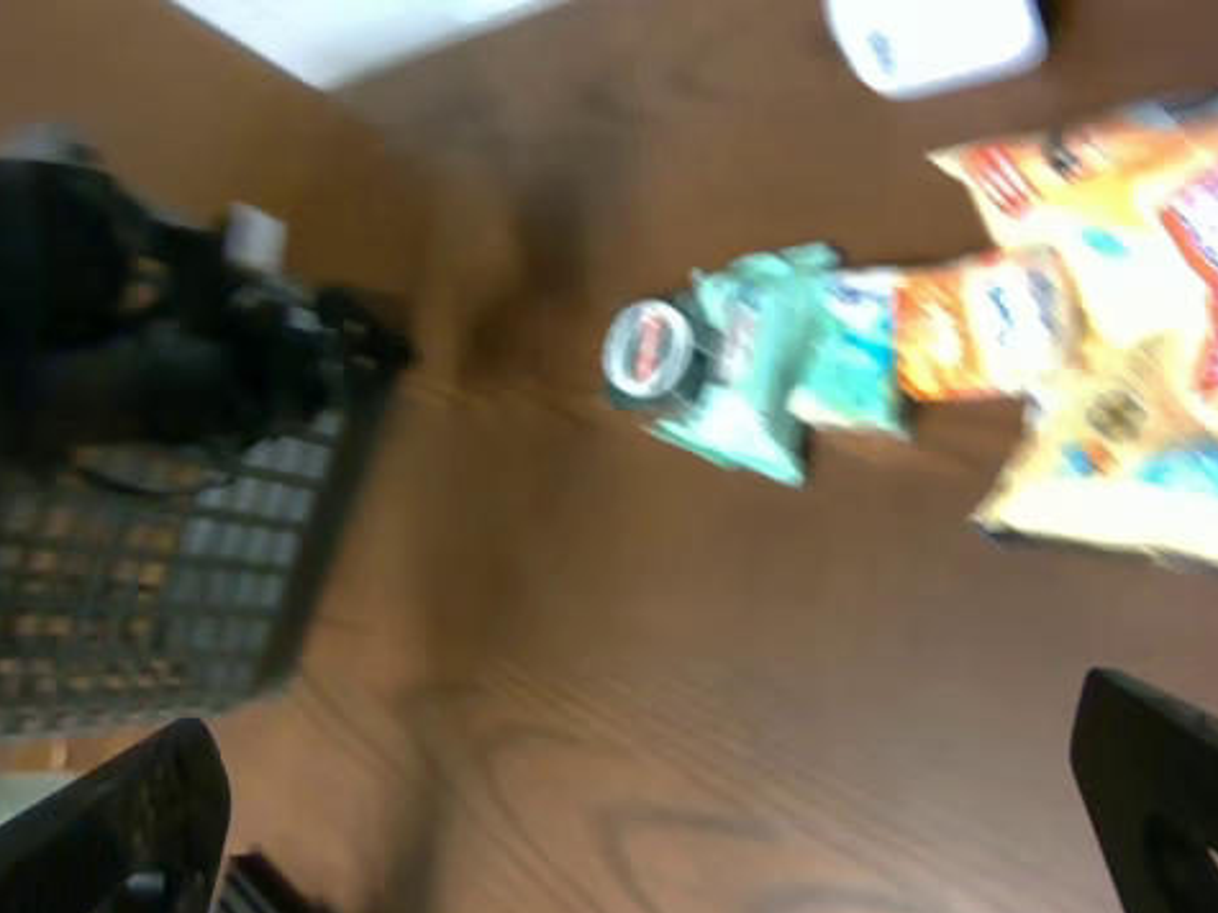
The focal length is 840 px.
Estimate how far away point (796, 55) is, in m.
0.493
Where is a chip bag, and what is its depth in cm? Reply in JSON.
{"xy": [1209, 447], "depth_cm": 25.6}
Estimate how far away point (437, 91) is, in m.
0.772
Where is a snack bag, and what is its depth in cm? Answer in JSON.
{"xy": [985, 306], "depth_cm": 32.4}
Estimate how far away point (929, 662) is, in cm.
36.0
